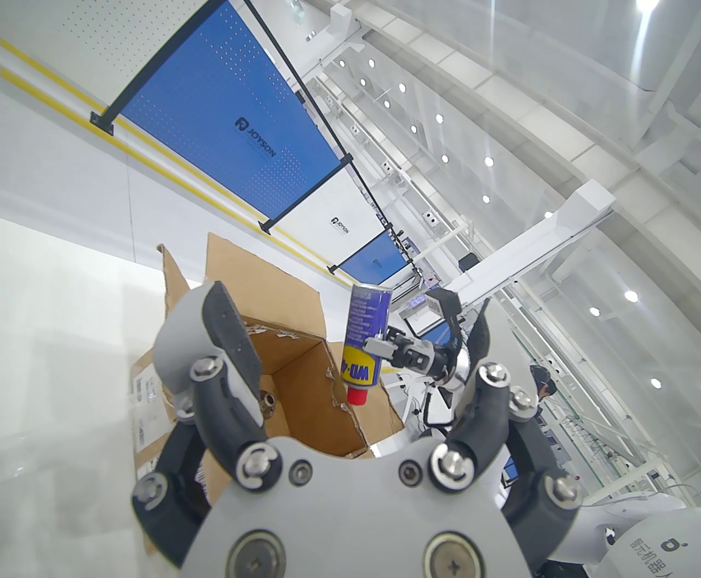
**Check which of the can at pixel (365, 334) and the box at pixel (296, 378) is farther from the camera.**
The box is more distant.

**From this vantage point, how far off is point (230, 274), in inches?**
15.5 in from the camera.

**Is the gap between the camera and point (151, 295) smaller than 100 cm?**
yes

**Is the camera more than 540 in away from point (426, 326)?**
no

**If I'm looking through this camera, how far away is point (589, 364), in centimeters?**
Depth: 667.9 cm.

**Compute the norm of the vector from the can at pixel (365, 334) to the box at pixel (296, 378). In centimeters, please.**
roughly 26.5 cm

